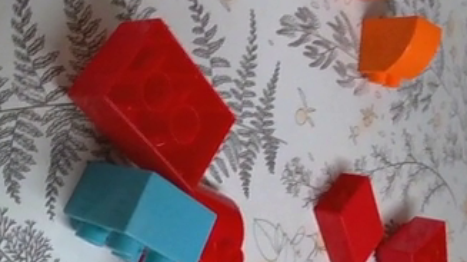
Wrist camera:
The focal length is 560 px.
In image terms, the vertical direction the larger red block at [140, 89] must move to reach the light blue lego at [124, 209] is down.
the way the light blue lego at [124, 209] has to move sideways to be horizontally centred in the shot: right.
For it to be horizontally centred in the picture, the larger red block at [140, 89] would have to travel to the right.
